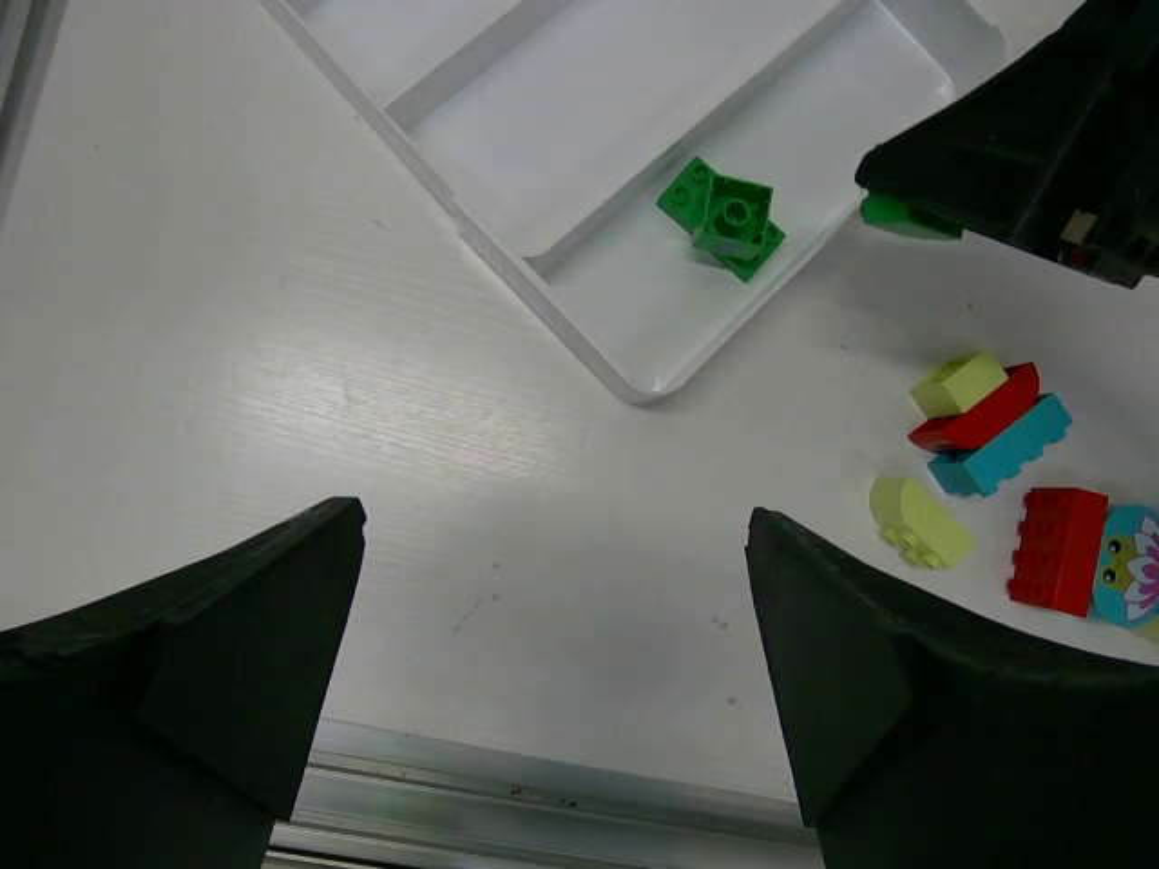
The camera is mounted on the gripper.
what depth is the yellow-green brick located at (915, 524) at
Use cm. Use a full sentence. The yellow-green brick located at (915, 524) is at a depth of 34.8 centimeters.
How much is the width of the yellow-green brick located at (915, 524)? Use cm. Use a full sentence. From the image, the width of the yellow-green brick located at (915, 524) is estimated at 3.2 centimeters.
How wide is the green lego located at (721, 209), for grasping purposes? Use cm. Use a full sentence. The real-world width of the green lego located at (721, 209) is close to 3.8 centimeters.
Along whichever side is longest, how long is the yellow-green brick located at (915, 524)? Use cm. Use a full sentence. A ruler laid along the yellow-green brick located at (915, 524) would read about 5.4 centimeters.
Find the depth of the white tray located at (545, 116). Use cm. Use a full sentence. In this image, the depth of the white tray located at (545, 116) is roughly 36.9 centimeters.
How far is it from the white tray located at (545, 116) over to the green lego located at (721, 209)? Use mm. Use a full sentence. The direct distance between the white tray located at (545, 116) and the green lego located at (721, 209) works out to 107 millimeters.
